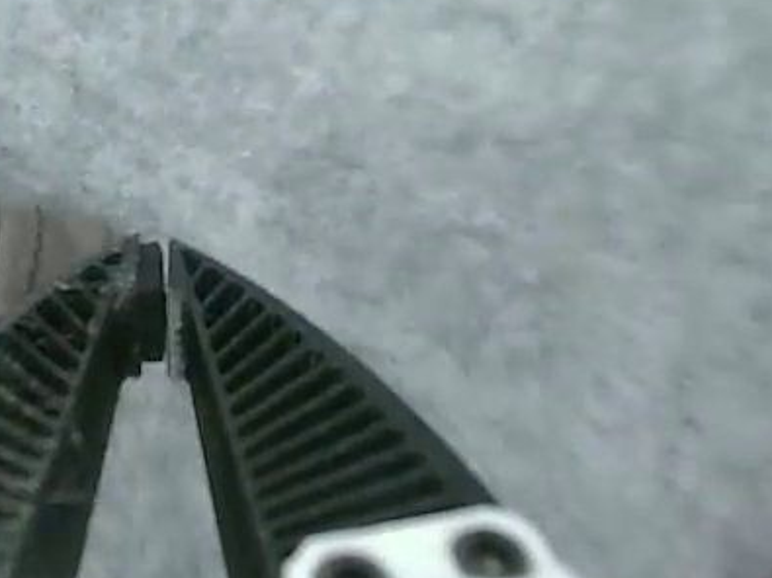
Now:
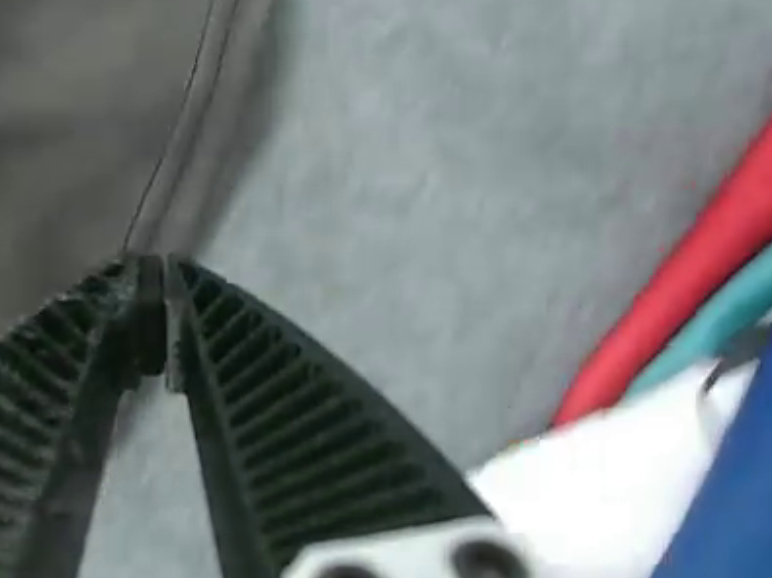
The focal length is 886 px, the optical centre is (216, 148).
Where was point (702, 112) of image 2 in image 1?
[752, 525]
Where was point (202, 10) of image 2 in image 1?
out of view
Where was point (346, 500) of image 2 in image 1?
on the gripper
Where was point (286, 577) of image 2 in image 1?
on the gripper
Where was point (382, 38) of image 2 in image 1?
hidden
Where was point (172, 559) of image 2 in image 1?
out of view
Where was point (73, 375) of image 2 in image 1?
on the gripper
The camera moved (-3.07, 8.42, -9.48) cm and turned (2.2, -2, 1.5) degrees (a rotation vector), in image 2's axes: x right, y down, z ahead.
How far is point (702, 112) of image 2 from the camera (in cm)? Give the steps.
Match in image 1: (752, 525)
Lens distortion: small
Without the rotation = (752, 525) rotated by (-2.2, 2, -1.5) degrees = (816, 560)
Parallax in y = 560 - 112 = 448 px
Pixels from centre = 560 - 148 = 412 px
Depth = (focal length * move down - pixels from centre * move ahead) / parallax = (886 * 8.42 - 412 * (-9.48)) / 448 = (7460.12 - (-3905.76)) / 448 = 11365.88 / 448 = 25.4 cm
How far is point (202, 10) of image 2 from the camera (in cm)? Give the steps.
Match in image 1: out of view, so can't triangulate
Estimated depth: about 25.1 cm
